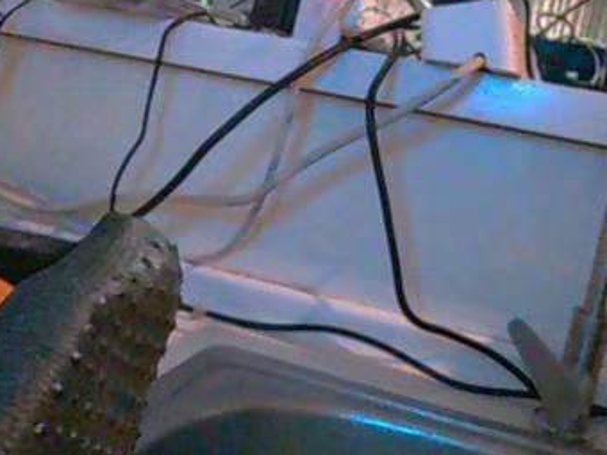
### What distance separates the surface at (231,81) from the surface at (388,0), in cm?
14.1 cm

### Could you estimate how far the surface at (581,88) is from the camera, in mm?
484 mm

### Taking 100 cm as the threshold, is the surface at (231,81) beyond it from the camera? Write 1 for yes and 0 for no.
0

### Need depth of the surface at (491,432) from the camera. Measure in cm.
48.2 cm

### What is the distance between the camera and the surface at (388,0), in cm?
55.0 cm

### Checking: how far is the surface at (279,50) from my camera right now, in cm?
55.6 cm

